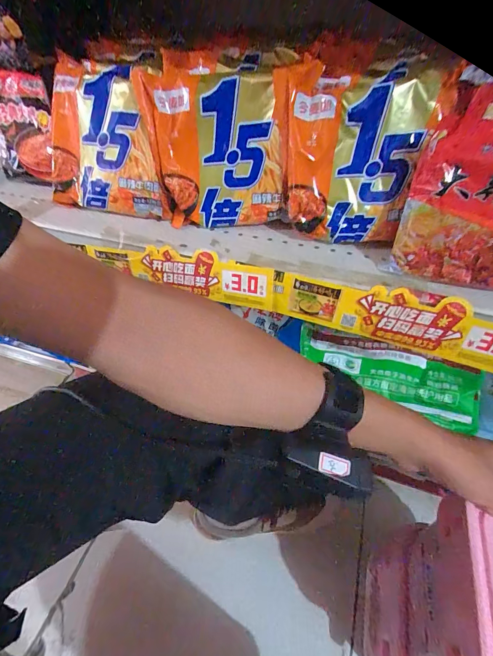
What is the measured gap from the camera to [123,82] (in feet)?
1.18

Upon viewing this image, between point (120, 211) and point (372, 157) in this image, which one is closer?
point (372, 157)

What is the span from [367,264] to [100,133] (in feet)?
1.11

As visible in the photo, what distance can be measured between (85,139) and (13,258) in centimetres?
29.9

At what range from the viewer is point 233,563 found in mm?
636

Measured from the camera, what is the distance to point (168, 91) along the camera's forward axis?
34.9cm

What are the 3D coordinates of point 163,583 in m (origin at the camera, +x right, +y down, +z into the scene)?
(-0.154, 0.479, 0.623)

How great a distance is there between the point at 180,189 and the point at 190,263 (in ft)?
0.29

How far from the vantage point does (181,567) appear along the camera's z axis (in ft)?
2.09

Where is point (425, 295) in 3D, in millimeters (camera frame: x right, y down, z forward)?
(167, -30, 310)

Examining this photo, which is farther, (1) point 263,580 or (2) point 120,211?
(1) point 263,580

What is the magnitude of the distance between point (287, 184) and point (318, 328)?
9.33 inches

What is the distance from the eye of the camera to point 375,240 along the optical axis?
1.174ft

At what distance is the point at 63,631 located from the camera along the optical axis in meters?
0.57

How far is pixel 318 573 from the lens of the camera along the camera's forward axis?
0.61 m

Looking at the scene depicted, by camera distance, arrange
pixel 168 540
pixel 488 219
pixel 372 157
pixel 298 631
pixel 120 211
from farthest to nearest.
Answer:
pixel 168 540 > pixel 298 631 > pixel 120 211 > pixel 372 157 > pixel 488 219

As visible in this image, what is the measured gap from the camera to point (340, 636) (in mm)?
556

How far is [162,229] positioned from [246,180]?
12.3 cm

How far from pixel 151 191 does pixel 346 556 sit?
2.235 ft

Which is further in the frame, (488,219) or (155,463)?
(155,463)

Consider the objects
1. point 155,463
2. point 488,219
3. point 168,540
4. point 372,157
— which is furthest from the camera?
point 168,540

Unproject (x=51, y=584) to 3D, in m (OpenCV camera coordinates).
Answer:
(-0.354, 0.465, 0.603)

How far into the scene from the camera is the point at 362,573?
589mm
